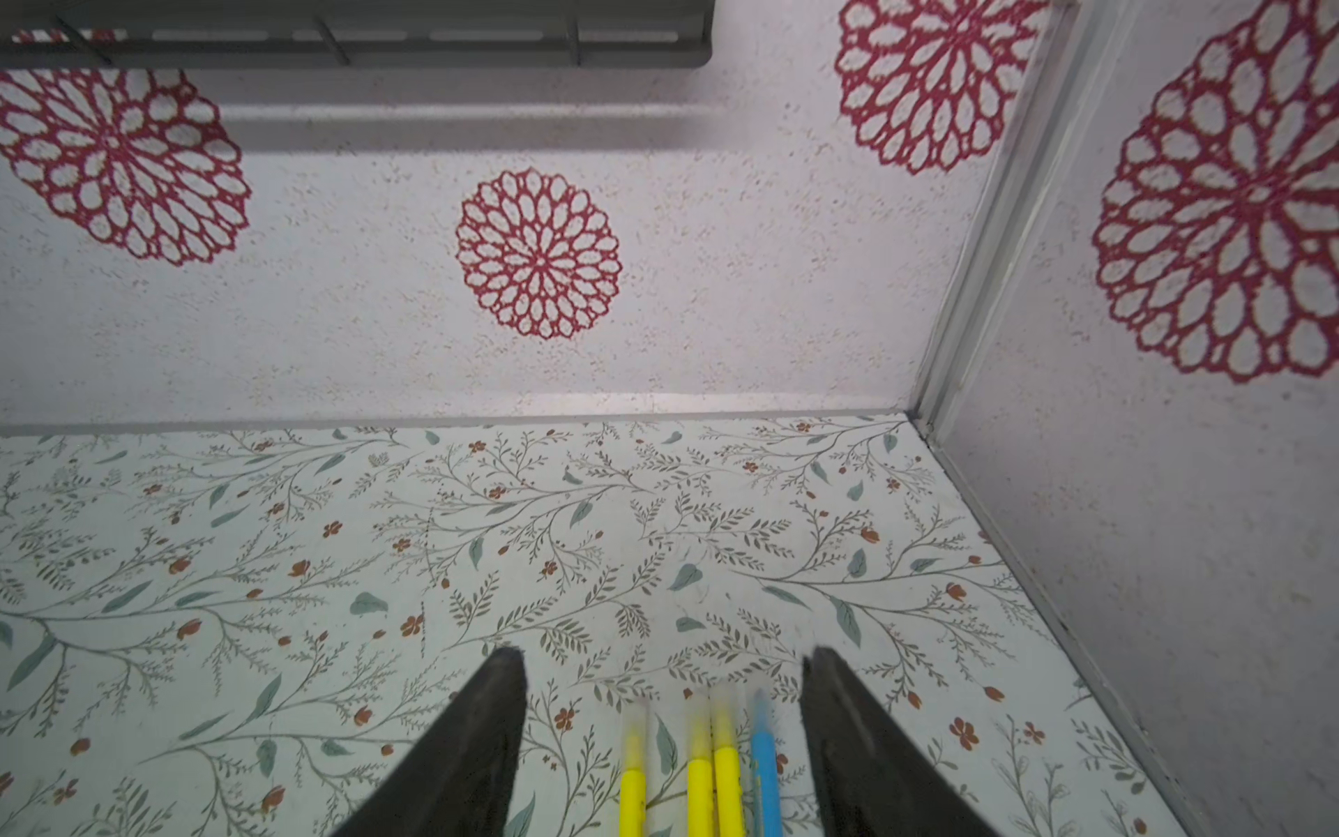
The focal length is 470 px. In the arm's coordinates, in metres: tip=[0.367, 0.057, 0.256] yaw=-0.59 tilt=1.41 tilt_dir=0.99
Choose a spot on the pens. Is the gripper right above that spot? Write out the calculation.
Pens: pixel (699, 785)
Going straight down, the gripper lands: below the image
Offset right in the image ≈ 0.010 m
Offset up in the image ≈ 0.056 m
Image right, in the arm's axes = (cos(yaw), sin(yaw)) = (cos(-0.59), sin(-0.59)) = (0.831, -0.556)
Image up, in the arm's axes = (-sin(yaw), cos(yaw)) = (0.556, 0.831)
Move = offset right × image right + offset up × image up = 0.010 × (0.831, -0.556) + 0.056 × (0.556, 0.831) = (0.039, 0.041) m
Goal = tip + move = (0.367, 0.057) + (0.039, 0.041) = (0.406, 0.098) m
Distance to move = √(0.039² + 0.041²) = 0.057 m
Lined up (within 0.02 m)? 0.057 ≥ 0.02, so no
